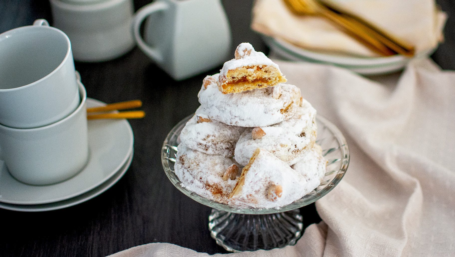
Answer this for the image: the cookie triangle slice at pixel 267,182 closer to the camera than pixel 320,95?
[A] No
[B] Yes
[B]
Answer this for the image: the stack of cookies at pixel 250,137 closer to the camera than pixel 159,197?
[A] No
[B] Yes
[B]
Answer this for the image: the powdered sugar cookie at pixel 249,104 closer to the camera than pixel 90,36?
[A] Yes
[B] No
[A]
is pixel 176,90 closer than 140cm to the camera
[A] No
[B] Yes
[B]
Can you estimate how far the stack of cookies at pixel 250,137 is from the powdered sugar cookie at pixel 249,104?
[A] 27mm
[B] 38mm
[B]
